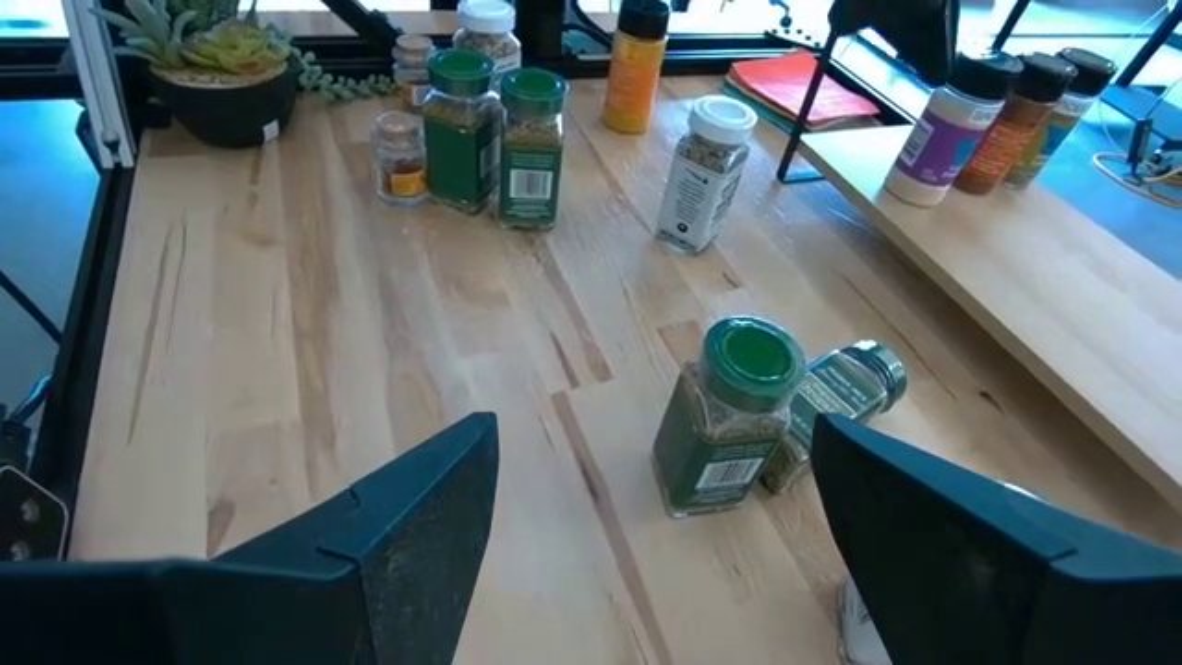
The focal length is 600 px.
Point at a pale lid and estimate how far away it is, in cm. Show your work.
Location: (724, 119)
Opposite edges: (693, 110), (753, 130)
Span in pixels = sqrt((753 - 693)^2 + (130 - 110)^2) = 63 px
Real span: about 4.2 cm
Depth = focal length * real span / span in pixels = 600 * 4.2 / 63 = 40.0 cm
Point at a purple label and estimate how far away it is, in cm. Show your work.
Location: (942, 141)
Opposite edges: (917, 122), (971, 154)
Span in pixels = sqrt((971 - 917)^2 + (154 - 122)^2) = 63 px
Real span: about 4.7 cm
Depth = focal length * real span / span in pixels = 600 * 4.7 / 63 = 44.8 cm
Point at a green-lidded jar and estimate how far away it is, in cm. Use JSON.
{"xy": [724, 425], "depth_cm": 25.5}
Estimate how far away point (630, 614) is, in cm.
27.7
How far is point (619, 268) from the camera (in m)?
0.444
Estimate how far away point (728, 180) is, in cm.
42.3
